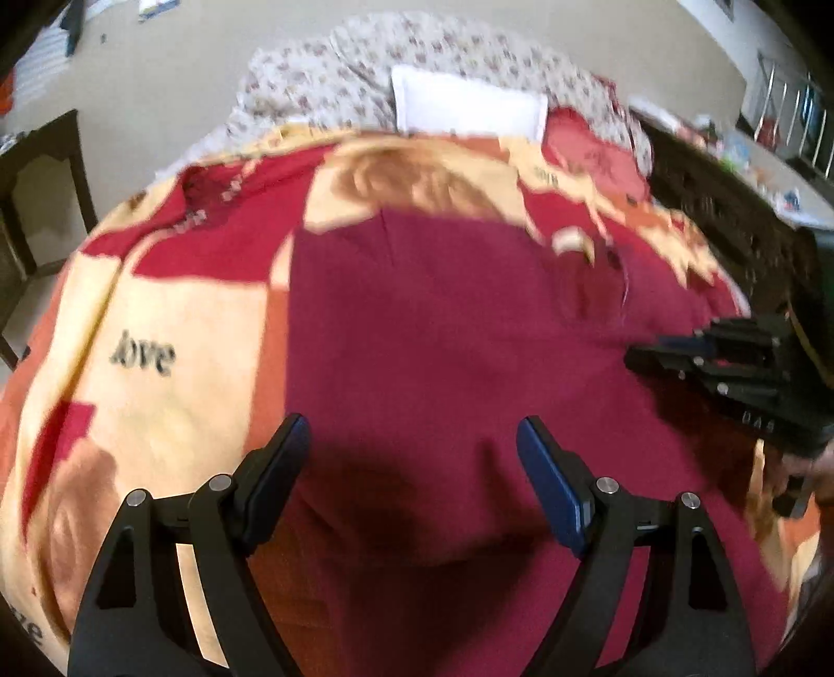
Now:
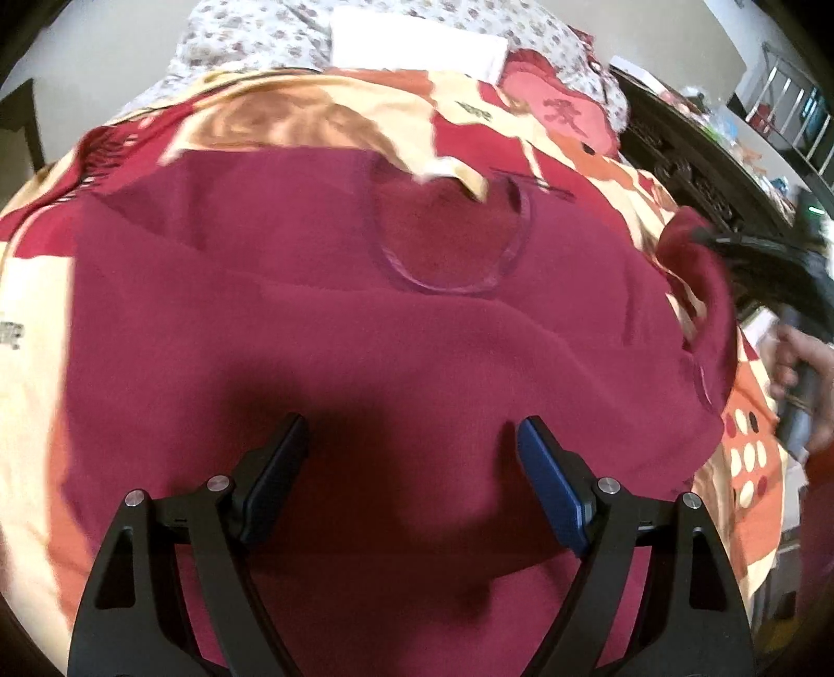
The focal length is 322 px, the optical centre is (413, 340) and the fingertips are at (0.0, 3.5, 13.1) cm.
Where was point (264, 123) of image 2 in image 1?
[400, 185]
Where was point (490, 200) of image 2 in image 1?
[596, 265]
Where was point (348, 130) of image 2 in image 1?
[469, 197]
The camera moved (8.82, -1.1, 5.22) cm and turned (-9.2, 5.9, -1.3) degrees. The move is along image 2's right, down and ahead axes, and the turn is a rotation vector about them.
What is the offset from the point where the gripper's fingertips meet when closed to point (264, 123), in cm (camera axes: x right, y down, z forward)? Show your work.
Match in image 1: (400, 185)
Lens distortion: too large to triangulate
Depth ≈ 20.0 cm
Right of the camera ≈ -12.3 cm
Down from the camera ≈ -18.0 cm
From the fingertips = (right, down, depth) - fingertips = (-12.3, -18.0, 20.0) - (0.0, 3.5, 13.1) = (-12.3, -21.5, 6.9) cm
Would the fingertips close on that exact spot? no
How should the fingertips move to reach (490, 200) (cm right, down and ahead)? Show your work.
Match in image 1: (596, 265)
Lens distortion: too large to triangulate
Depth ≈ 18.4 cm
Right of the camera ≈ 4.8 cm
Down from the camera ≈ -8.8 cm
From the fingertips = (right, down, depth) - fingertips = (4.8, -8.8, 18.4) - (0.0, 3.5, 13.1) = (4.8, -12.3, 5.3) cm
Would the fingertips close on that exact spot? no
